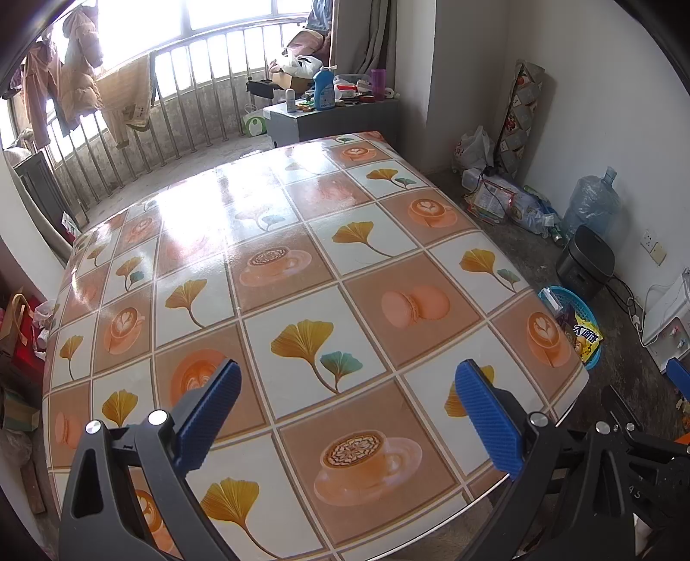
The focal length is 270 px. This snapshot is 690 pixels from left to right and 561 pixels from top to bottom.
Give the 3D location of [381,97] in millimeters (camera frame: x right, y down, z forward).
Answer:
(172, -906, 998)

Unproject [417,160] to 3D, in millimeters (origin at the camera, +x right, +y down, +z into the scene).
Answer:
(384, -687, 1253)

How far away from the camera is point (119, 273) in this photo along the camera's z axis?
0.881ft

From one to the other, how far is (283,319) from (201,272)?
0.390ft

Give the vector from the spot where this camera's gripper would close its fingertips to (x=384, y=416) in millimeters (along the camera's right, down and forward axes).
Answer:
(28, 54, 40)

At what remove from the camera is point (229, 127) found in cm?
178.1

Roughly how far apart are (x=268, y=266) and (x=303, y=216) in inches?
3.37

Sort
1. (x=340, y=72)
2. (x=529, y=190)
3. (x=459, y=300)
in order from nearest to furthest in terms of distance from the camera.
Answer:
(x=459, y=300)
(x=340, y=72)
(x=529, y=190)

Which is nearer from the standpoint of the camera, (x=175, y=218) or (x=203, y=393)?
(x=203, y=393)

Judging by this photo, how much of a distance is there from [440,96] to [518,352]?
130.2 cm

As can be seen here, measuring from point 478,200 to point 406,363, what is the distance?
3.850 ft

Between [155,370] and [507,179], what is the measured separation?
1.635 meters

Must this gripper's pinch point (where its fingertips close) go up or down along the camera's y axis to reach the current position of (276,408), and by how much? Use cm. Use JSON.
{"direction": "down", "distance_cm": 5.1}

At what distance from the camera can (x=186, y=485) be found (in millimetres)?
42

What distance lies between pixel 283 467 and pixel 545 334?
25.1 centimetres

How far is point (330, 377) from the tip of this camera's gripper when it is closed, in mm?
68

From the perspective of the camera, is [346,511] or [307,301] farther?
[307,301]

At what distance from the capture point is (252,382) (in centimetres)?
18.8

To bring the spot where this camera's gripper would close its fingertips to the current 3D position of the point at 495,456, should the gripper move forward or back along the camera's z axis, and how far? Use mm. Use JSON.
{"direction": "back", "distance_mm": 66}

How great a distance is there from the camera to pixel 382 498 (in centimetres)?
13.3

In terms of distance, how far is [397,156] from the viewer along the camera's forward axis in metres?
0.421

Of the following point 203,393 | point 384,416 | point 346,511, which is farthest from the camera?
point 384,416

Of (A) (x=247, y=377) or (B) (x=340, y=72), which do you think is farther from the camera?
(B) (x=340, y=72)

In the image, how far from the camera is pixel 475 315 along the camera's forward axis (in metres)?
0.218

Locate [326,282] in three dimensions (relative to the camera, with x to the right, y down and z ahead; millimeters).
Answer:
(-18, -8, 247)

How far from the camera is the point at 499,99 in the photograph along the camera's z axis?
104.9 centimetres

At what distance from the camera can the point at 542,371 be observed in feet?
0.580
